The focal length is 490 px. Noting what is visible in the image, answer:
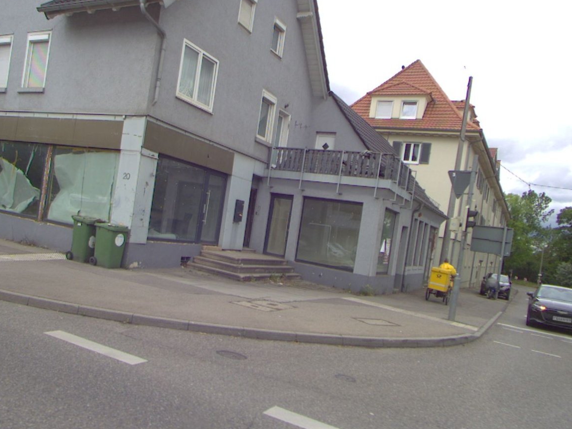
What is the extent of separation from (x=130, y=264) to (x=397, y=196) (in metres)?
9.09

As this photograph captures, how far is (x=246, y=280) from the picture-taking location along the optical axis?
42.3 ft

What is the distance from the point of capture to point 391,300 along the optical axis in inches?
584

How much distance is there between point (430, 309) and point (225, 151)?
7581mm

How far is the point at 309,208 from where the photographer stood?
65.2ft

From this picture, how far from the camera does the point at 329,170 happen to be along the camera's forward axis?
53.3 ft

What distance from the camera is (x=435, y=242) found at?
25784 millimetres

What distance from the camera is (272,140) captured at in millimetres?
17512

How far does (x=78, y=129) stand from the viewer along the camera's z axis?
41.2ft

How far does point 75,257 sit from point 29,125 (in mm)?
4737

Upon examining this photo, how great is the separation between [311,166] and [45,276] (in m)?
9.93

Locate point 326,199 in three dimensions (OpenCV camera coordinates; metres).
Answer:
(1.32, -0.49, 16.42)

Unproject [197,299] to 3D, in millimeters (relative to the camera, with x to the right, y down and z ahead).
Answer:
(-1544, 1434, 8431)

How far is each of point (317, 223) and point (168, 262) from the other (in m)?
8.09

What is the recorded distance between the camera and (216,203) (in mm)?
15526

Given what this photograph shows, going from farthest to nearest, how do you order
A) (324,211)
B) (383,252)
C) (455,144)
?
(455,144), (324,211), (383,252)

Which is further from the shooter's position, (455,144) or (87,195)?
(455,144)

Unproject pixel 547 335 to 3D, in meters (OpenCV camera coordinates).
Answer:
(7.06, 3.17, 13.94)

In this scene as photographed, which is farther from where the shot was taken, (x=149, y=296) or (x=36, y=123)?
(x=36, y=123)

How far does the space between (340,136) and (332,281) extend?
6.16m

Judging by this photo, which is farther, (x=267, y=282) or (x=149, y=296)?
(x=267, y=282)

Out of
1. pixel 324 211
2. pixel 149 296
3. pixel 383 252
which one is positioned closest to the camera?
pixel 149 296

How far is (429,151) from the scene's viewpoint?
3143 cm
